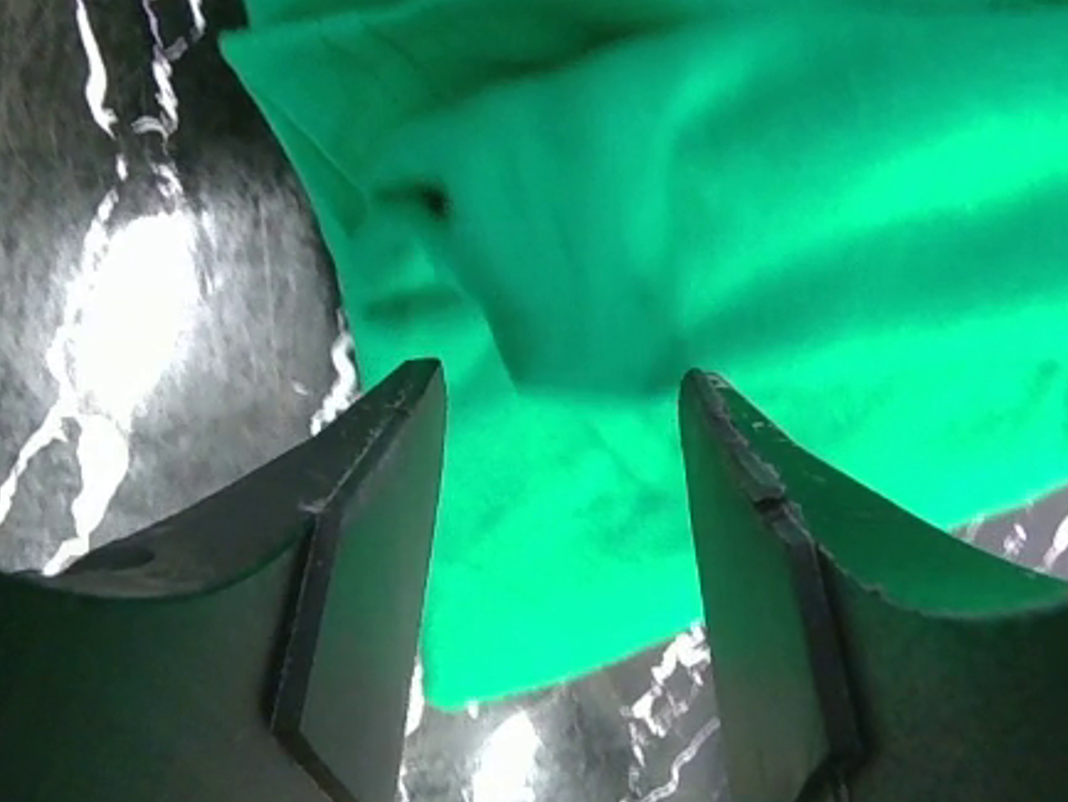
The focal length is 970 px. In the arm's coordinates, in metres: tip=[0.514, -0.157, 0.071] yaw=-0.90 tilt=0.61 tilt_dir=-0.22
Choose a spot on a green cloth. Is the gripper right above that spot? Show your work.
Green cloth: at (773, 77)
Spot straight below the gripper: (563, 395)
Offset right in the picture ≈ 0.036 m
Offset up in the picture ≈ 0.045 m
Picture right, in the arm's axes = (cos(yaw), sin(yaw)) = (cos(-0.90), sin(-0.90)) = (0.622, -0.783)
Picture up, in the arm's axes = (-sin(yaw), cos(yaw)) = (0.783, 0.622)
Move = offset right · picture right + offset up · picture up = 0.036 · (0.622, -0.783) + 0.045 · (0.783, 0.622) = (0.058, 0.000) m
Goal = tip + move = (0.514, -0.157) + (0.058, 0.000) = (0.572, -0.157) m
Distance to move = √(0.058² + 0.000²) = 0.058 m
Lined up (within 0.02 m)? 0.058 ≥ 0.02, so no
